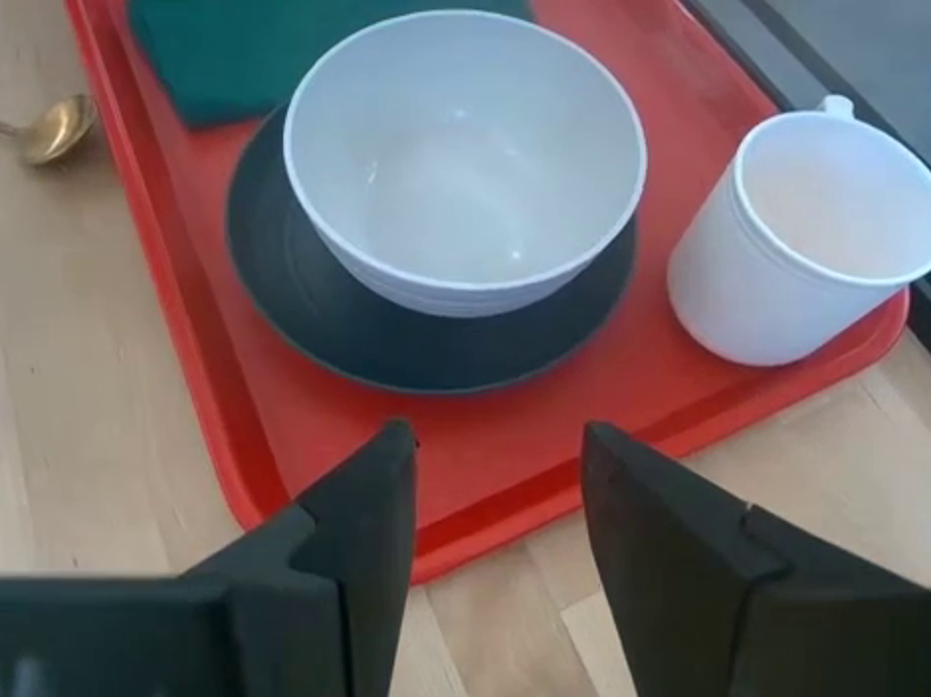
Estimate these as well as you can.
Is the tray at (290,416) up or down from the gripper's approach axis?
In the gripper's own frame, the vertical direction toward the tray at (290,416) is down.
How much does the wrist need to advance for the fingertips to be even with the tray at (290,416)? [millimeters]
Still 171 millimeters.
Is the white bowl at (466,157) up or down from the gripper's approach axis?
Shift up.
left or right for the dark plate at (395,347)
Left for the dark plate at (395,347).
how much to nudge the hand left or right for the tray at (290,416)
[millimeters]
For the tray at (290,416): 78 millimeters left.
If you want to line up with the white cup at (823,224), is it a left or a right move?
It's right for the white cup at (823,224).
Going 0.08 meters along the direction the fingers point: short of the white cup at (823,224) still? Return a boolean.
true
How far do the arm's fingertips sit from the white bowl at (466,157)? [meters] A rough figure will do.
It measures 0.25 meters.
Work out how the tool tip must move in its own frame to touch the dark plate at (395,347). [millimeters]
The gripper should go 29 millimeters left, 43 millimeters down and 175 millimeters forward.
